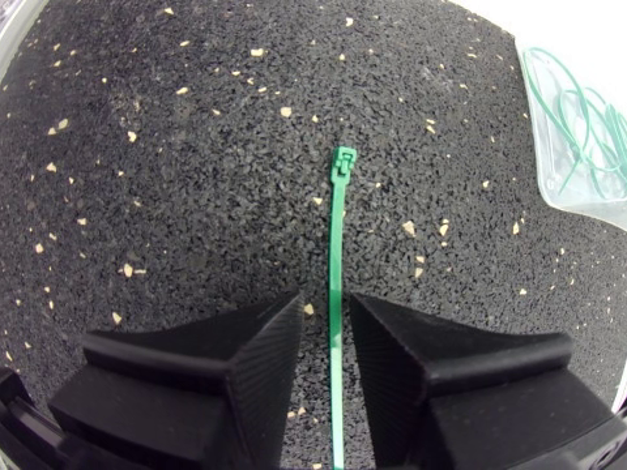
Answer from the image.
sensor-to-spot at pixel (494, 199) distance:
5.0 in
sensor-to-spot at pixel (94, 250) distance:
3.8 in
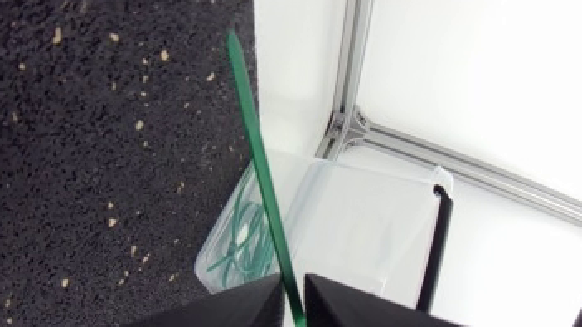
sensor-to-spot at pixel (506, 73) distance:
23.1 in
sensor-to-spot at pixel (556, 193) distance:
28.0 in
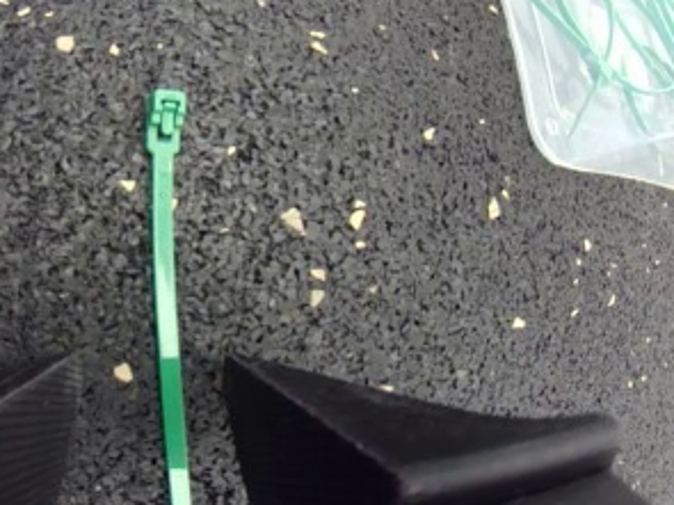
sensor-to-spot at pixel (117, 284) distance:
4.3 in
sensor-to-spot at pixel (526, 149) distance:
6.7 in
